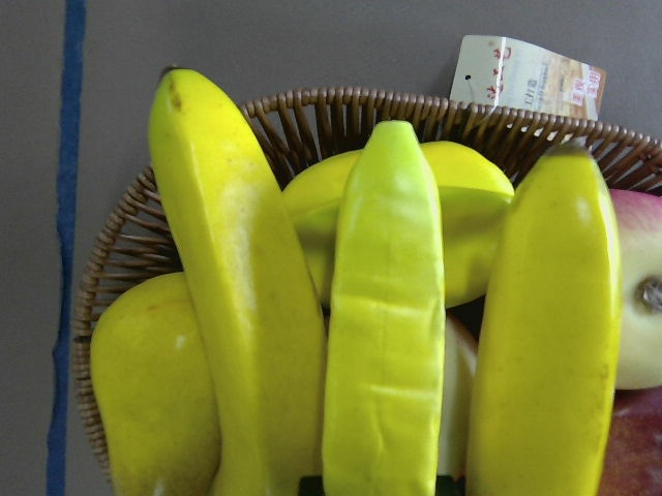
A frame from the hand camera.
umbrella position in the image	not in this picture
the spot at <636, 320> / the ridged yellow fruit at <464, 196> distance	0.07m
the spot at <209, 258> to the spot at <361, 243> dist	0.05m
